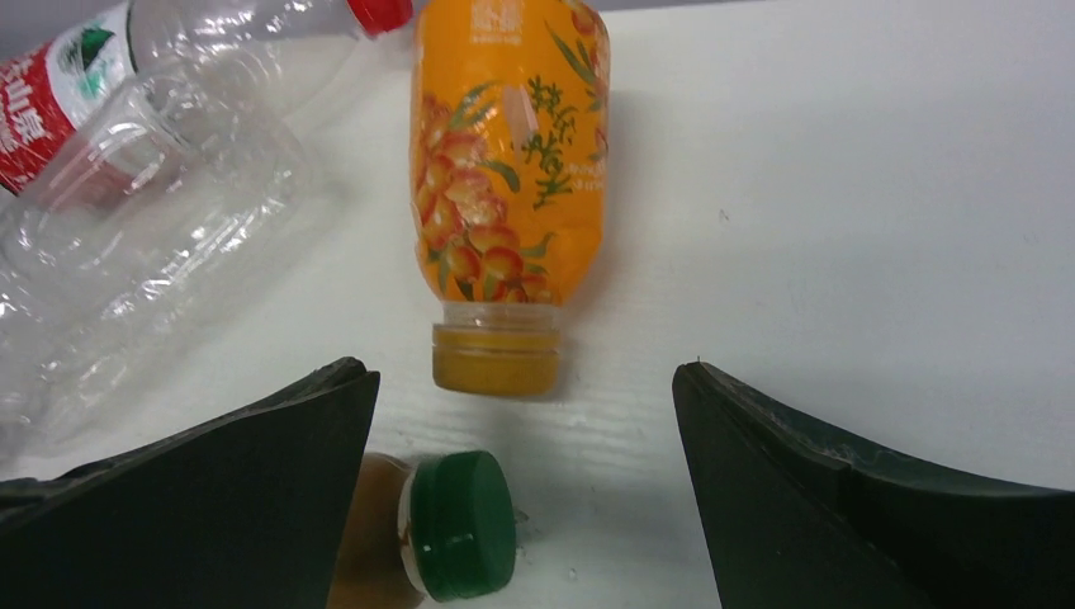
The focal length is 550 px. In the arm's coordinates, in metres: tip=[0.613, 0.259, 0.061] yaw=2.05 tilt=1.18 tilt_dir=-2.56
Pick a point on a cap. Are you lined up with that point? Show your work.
Cap: pixel (460, 497)
Spot straight below the gripper: (534, 379)
Offset right in the image ≈ -0.018 m
Offset up in the image ≈ -0.034 m
Image right, in the arm's axes = (cos(yaw), sin(yaw)) = (cos(2.05), sin(2.05)) = (-0.461, 0.887)
Image up, in the arm's axes = (-sin(yaw), cos(yaw)) = (-0.887, -0.461)
Move = offset right × image right + offset up × image up = -0.018 × (-0.461, 0.887) + (-0.034) × (-0.887, -0.461) = (0.038, 0.000) m
New position = tip + move = (0.613, 0.259) + (0.038, 0.000) = (0.651, 0.259) m
Length of the move = √(0.038² + 0.000²) = 0.038 m
Lined up (within 0.02 m)? 0.038 ≥ 0.02, so no
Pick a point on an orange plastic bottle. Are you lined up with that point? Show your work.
Orange plastic bottle: pixel (508, 95)
Spot straight below the gripper: (534, 379)
Offset right in the image ≈ 0.003 m
Offset up in the image ≈ 0.068 m
Image right, in the arm's axes = (cos(yaw), sin(yaw)) = (cos(2.05), sin(2.05)) = (-0.461, 0.887)
Image up, in the arm's axes = (-sin(yaw), cos(yaw)) = (-0.887, -0.461)
Move = offset right × image right + offset up × image up = 0.003 × (-0.461, 0.887) + 0.068 × (-0.887, -0.461) = (-0.062, -0.029) m
New position = tip + move = (0.613, 0.259) + (-0.062, -0.029) = (0.551, 0.230) m
Length of the move = √((-0.062)² + (-0.029)²) = 0.068 m
Lined up (within 0.02 m)? 0.068 ≥ 0.02, so no
